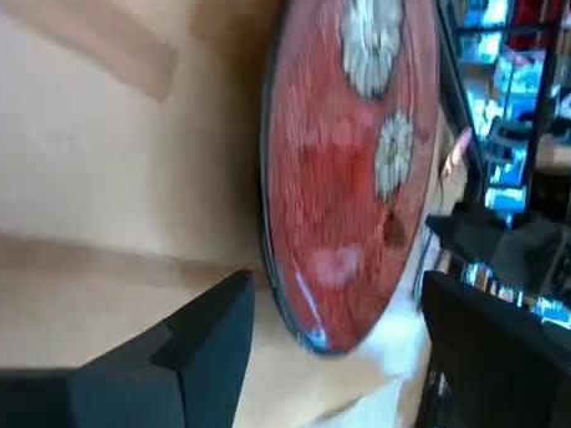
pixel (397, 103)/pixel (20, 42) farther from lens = pixel (397, 103)
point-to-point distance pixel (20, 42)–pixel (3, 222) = 1.5 inches
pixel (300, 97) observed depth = 6.3 inches
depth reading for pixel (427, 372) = 21.3 inches
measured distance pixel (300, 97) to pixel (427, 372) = 19.8 inches
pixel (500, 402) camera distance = 2.7 inches
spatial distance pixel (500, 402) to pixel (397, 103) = 8.3 inches
